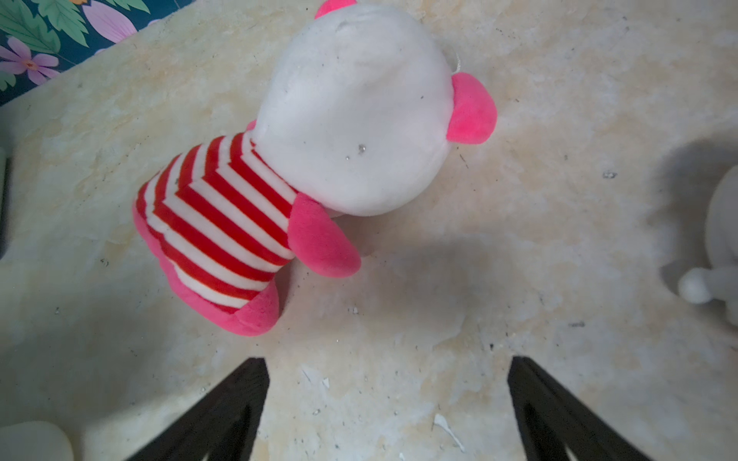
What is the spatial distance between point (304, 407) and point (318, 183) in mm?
128

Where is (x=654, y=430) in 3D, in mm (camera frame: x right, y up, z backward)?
(130, -91, -122)

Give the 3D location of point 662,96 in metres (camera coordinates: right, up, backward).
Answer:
(0.177, 0.075, -0.160)

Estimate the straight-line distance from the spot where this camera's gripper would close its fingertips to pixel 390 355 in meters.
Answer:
0.064

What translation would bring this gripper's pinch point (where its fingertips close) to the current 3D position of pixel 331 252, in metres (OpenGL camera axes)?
(-0.026, 0.037, -0.045)

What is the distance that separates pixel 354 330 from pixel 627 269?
157 millimetres

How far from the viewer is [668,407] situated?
12.3cm

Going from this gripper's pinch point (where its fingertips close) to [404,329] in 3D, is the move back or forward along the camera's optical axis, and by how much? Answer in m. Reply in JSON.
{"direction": "forward", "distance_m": 0.062}

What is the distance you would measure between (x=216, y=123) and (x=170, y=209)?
0.151m

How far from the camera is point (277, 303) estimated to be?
162 mm

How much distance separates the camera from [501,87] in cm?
18.6

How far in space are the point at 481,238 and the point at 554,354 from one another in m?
0.068

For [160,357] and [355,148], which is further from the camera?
[160,357]

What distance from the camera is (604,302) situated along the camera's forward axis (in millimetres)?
139

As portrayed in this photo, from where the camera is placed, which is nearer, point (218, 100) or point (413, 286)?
point (413, 286)

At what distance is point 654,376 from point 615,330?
0.023 meters

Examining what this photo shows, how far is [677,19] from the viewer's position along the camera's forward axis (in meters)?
0.172

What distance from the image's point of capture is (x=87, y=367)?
0.660 feet

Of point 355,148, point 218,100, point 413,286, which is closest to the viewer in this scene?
point 355,148

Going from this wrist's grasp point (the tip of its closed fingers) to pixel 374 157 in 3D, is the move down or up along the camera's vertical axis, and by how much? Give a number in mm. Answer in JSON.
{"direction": "up", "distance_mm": 79}

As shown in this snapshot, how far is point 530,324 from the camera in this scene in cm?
14.4

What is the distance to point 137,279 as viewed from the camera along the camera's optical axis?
21.1 centimetres

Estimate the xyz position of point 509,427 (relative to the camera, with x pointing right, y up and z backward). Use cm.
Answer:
(6.8, -9.8, -13.4)

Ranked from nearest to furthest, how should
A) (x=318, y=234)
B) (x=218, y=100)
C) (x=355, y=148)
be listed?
(x=355, y=148) → (x=318, y=234) → (x=218, y=100)

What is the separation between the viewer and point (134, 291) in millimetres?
209

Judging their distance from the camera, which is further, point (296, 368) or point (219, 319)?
point (296, 368)

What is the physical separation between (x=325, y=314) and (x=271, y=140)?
0.105 metres
